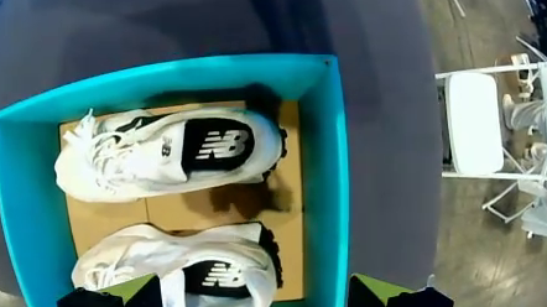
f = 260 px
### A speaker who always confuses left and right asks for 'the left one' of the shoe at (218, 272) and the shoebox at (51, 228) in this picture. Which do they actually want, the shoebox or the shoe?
The shoe

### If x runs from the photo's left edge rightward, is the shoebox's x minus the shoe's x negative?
Yes

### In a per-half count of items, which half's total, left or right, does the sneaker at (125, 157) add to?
Left

